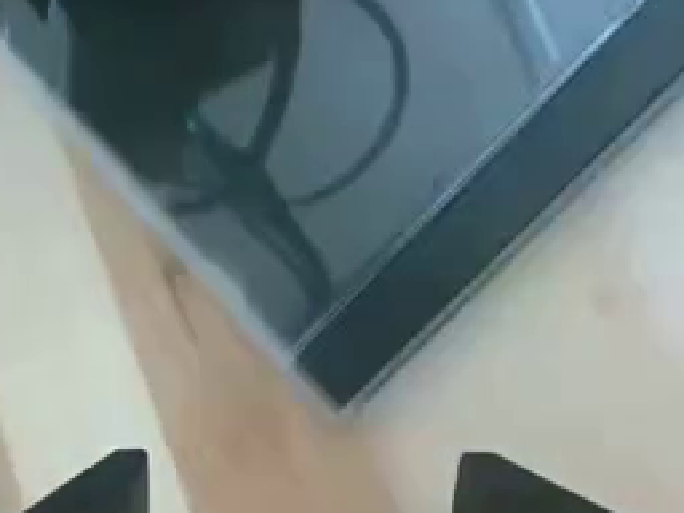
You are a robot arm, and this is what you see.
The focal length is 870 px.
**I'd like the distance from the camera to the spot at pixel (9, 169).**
7.6 inches.

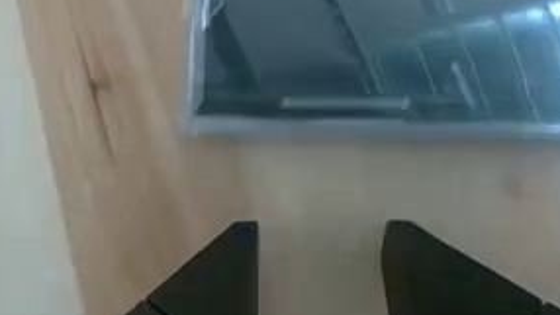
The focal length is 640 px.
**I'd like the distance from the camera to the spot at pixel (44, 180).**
5.0 inches.

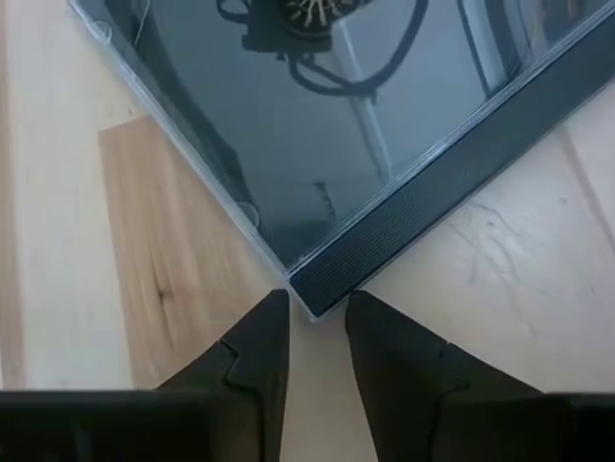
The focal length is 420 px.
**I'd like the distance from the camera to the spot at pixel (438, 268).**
4.4 inches.

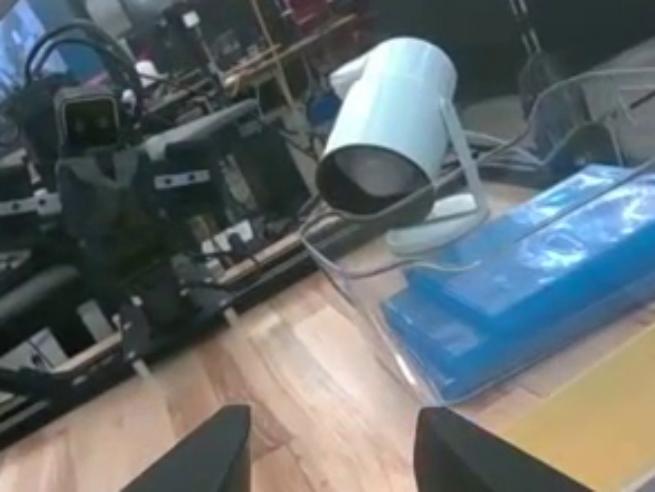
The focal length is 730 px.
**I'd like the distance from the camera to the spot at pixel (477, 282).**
19.0 inches.

